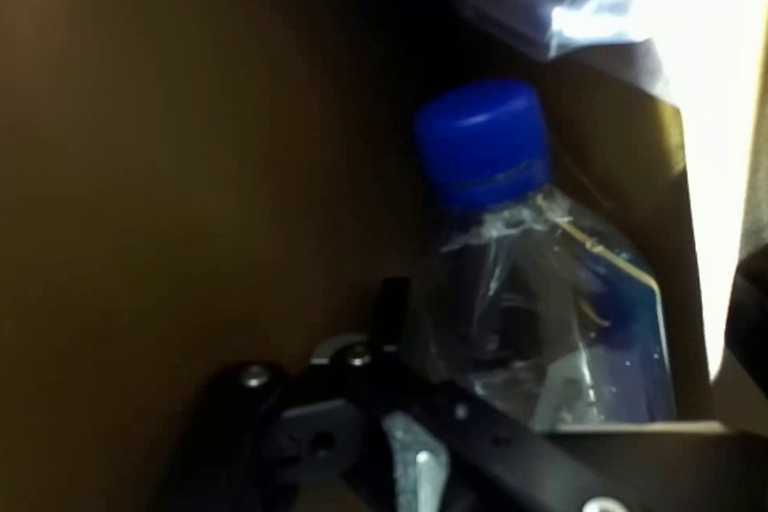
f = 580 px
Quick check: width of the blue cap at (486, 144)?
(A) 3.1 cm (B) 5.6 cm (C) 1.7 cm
A
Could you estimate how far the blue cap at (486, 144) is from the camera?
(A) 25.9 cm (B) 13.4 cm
B
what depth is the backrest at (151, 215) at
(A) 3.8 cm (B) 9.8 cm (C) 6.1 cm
B
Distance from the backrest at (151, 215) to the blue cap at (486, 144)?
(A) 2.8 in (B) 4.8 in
A
